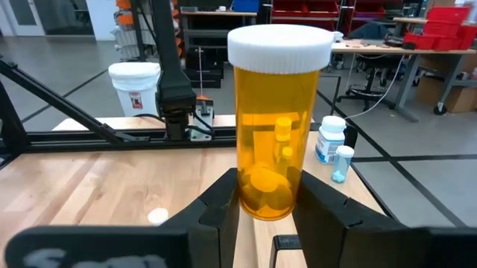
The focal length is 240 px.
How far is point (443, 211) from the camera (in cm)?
151.4
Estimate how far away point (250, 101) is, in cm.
7.3
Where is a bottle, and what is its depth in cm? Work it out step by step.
Position in the image: (333, 123)
Edge pixels: (325, 164), (335, 116)
Size in pixels = sqrt((335 - 325)**2 + (164 - 116)**2) = 49 px
True size ~ 9.1 cm
Distance = focal length * true size / size in pixels = 240 * 9.1 / 49 = 44.6 cm
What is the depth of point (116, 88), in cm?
220.5
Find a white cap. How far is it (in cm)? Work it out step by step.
Position in the image: (272, 48)
Edge pixels: (227, 49), (330, 49)
Size in pixels = 330 - 227 = 103 px
True size ~ 2.8 cm
Distance = focal length * true size / size in pixels = 240 * 2.8 / 103 = 6.5 cm
